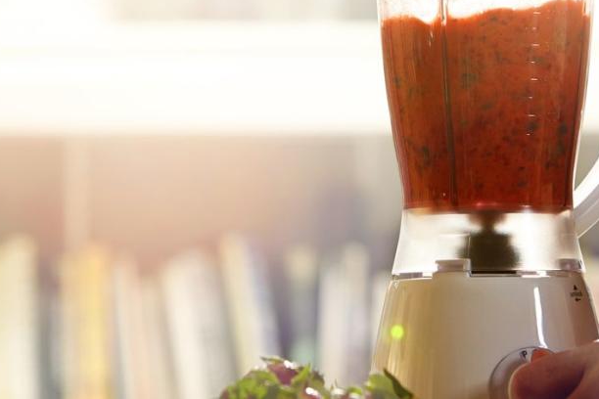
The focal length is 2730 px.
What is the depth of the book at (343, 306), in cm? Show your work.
Edges: (345, 245), (342, 385)
Actual span ≈ 17.1 cm
Span in pixels = sqrt((345 - 342)^2 + (385 - 245)^2) = 140 px
Distance = focal length * actual span / span in pixels = 2730 * 17.1 / 140 = 333.5 cm
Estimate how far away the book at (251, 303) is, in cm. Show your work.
Edges: (236, 233), (259, 365)
Actual span ≈ 16.3 cm
Span in pixels = sqrt((259 - 236)^2 + (365 - 233)^2) = 134 px
Distance = focal length * actual span / span in pixels = 2730 * 16.3 / 134 = 332.1 cm
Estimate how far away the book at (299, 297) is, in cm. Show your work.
Edges: (301, 245), (301, 363)
Actual span ≈ 14.5 cm
Span in pixels = 363 - 245 = 118 px
Distance = focal length * actual span / span in pixels = 2730 * 14.5 / 118 = 335.5 cm
